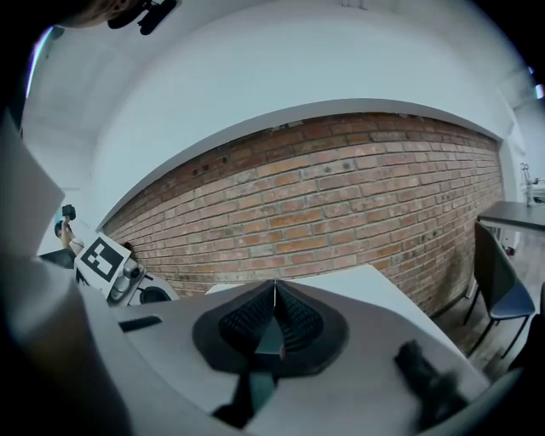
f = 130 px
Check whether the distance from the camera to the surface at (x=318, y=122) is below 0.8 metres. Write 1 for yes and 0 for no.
1

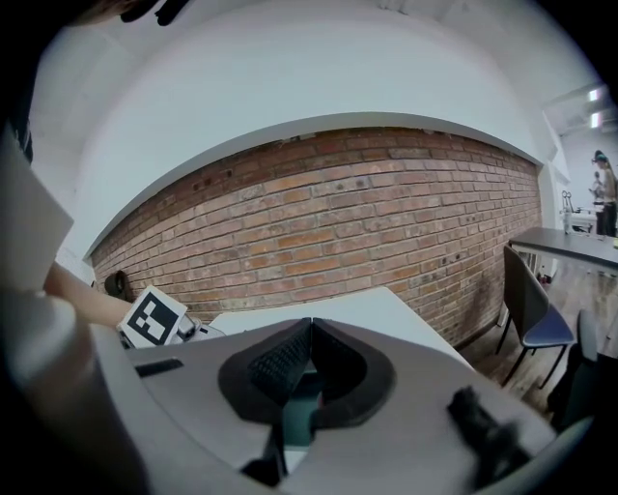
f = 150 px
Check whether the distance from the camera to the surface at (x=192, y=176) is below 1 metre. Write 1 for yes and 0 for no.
1

